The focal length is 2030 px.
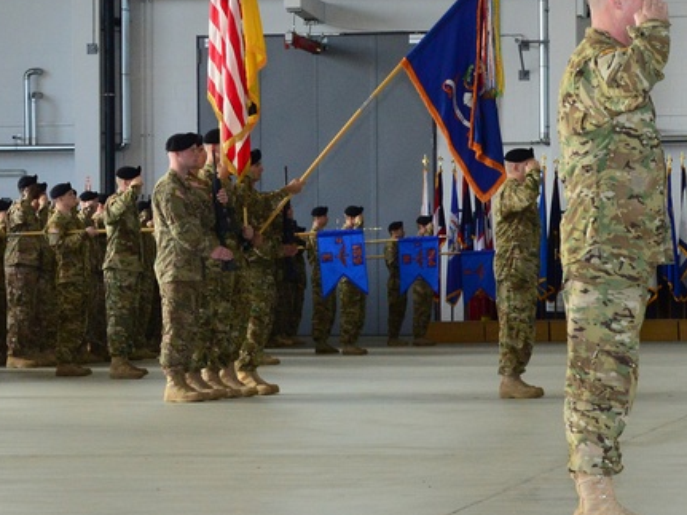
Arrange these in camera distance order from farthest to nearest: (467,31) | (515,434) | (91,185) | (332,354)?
(91,185), (332,354), (467,31), (515,434)

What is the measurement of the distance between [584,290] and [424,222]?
19889 millimetres

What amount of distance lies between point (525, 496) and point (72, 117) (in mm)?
20963

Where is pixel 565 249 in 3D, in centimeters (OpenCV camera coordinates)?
(69, -3, 643)

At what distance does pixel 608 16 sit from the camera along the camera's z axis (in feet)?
21.0

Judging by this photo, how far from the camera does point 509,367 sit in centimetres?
1426

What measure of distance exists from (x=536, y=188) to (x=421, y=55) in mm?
2090

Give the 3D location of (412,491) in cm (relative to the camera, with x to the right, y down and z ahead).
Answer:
(27, 92, 803)

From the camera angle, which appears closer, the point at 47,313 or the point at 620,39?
the point at 620,39

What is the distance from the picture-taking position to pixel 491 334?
87.8 feet

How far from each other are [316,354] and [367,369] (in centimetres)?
418

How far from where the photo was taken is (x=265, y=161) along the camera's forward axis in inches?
1128

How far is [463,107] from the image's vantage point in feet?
51.2

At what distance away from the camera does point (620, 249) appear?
6.34 metres

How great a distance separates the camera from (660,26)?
20.9 feet

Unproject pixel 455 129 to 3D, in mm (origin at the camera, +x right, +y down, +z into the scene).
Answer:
(851, -975, 15549)

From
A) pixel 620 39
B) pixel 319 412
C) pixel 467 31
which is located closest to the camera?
pixel 620 39

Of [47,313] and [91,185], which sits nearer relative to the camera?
[47,313]

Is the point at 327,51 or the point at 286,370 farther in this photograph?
the point at 327,51

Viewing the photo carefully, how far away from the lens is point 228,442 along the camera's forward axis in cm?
1048

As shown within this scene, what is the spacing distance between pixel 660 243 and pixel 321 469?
294cm

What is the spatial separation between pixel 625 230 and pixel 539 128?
21.6 meters

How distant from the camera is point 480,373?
17.9m
